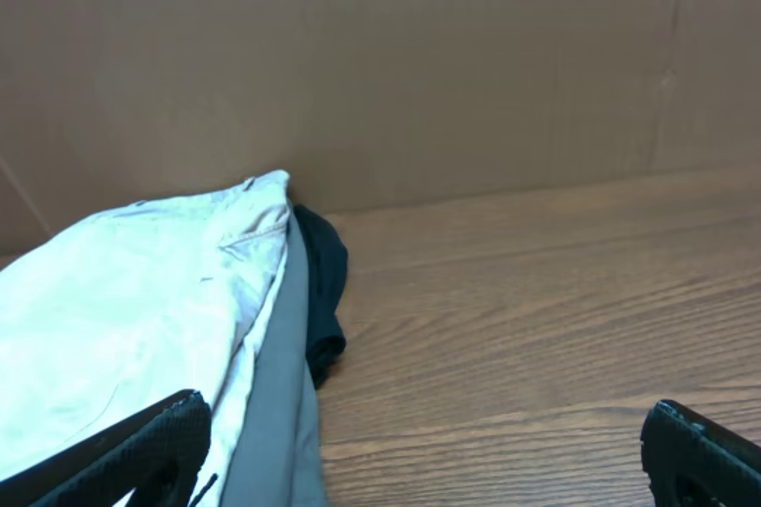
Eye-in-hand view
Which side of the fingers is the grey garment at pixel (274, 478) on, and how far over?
left by 83 mm
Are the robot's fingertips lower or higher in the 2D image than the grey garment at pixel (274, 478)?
higher
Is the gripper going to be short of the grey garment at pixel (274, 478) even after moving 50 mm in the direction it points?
yes
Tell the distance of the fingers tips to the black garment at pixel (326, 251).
387 mm
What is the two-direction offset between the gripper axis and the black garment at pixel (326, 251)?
left by 107 mm, down by 129 mm
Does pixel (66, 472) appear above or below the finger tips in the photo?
below
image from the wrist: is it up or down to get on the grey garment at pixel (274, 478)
down
